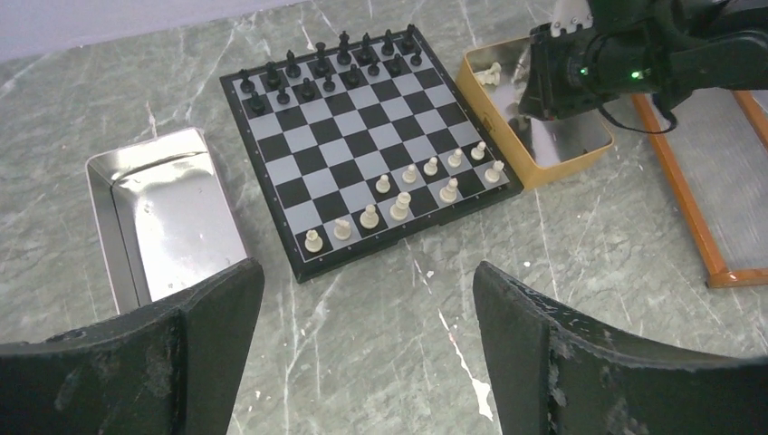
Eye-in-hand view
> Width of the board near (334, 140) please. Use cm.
27.8 cm wide.
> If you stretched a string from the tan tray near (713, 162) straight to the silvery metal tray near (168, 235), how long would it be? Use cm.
roughly 68.8 cm
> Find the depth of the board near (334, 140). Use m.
The depth is 0.464 m.
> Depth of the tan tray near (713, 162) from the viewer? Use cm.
Around 52.2 cm.
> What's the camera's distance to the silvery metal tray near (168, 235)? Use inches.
Approximately 16.3 in.
